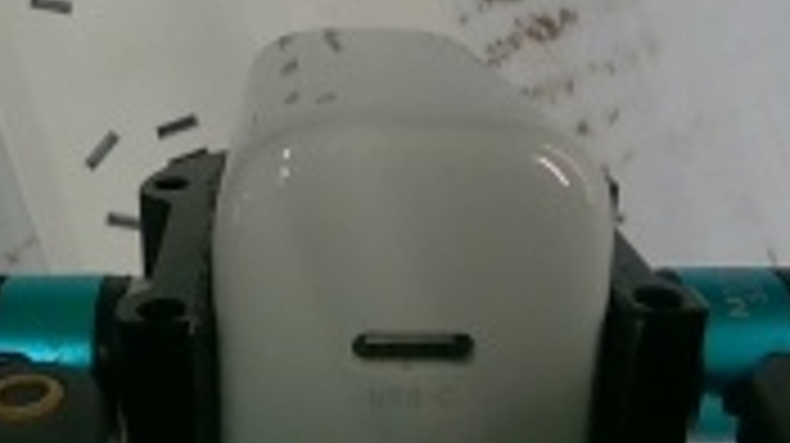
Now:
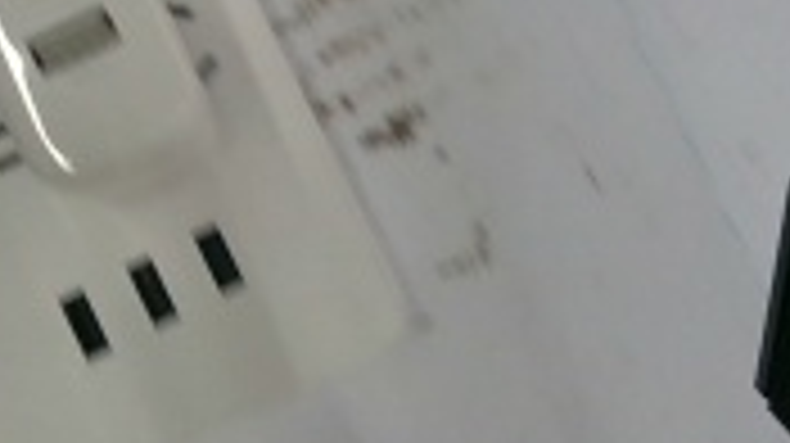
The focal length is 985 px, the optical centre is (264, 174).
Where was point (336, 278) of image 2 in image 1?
hidden
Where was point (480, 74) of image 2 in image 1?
[670, 139]
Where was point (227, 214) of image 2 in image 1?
hidden
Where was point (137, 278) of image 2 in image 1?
hidden
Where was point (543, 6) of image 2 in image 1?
[745, 74]
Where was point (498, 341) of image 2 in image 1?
hidden
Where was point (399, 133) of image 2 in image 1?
hidden
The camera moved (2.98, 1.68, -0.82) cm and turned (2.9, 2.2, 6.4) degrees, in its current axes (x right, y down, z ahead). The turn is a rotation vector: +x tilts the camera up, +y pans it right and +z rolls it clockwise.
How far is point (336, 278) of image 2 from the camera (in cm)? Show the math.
Same point in image 1: hidden, so can't triangulate
Estimated depth ≈ 18.9 cm
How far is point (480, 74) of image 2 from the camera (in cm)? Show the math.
Same point in image 1: (670, 139)
Lens distortion: small
Corrected for the turn = (670, 139) rotated by (-2.9, -2.2, -6.4) degrees = (622, 147)
Disparity in x = 622 − 480 = 142 px
Pixels from centre = 622 − 264 = 358 px
Depth = (focal length × move right − pixels from centre × move ahead) ÷ disparity = (985 × 2.98 − 358 × (-0.82)) ÷ 142 = (2935.3 − (-293.56)) ÷ 142 = 3228.86 ÷ 142 = 22.7 cm
